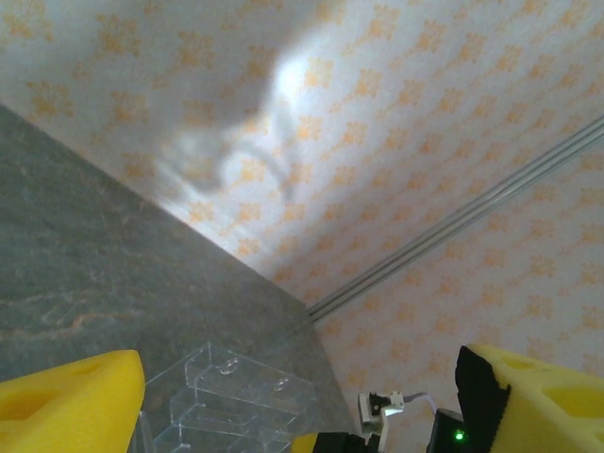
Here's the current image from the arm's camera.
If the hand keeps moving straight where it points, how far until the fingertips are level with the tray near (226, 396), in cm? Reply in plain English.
25.7 cm or so.
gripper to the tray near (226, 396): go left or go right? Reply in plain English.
Going by the photo, left.
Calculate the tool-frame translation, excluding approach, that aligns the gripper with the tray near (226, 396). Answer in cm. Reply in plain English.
Go 9.4 cm to the left and 32.4 cm down.
